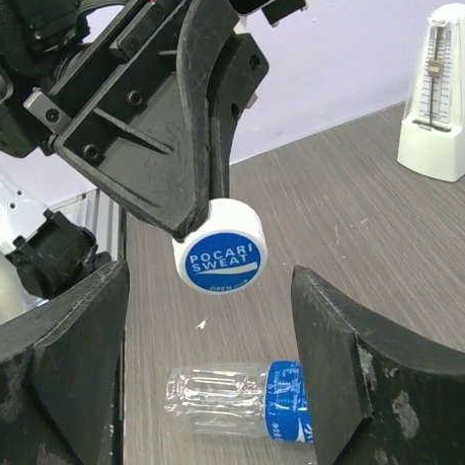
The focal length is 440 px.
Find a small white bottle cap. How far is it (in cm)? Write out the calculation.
Location: (222, 247)
Endpoints: (189, 285), (258, 214)
Apparent span = sqrt((258 - 189)^2 + (285 - 214)^2) = 99 px
Actual span: about 3.3 cm
Distance = focal length * actual span / apparent span = 440 * 3.3 / 99 = 14.7 cm
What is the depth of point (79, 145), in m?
0.182
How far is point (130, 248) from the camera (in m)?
0.682
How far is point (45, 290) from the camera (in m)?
0.513
